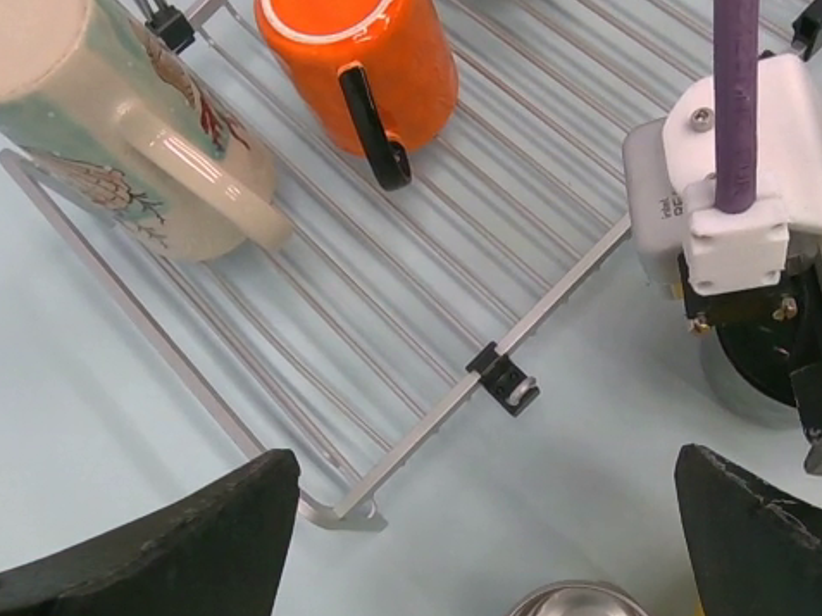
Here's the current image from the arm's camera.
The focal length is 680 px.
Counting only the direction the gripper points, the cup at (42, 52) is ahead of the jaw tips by nineteen centimetres.
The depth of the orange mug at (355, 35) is thirty-one centimetres.
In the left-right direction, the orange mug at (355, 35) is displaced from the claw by six centimetres to the left.
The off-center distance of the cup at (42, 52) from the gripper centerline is eighteen centimetres to the left.
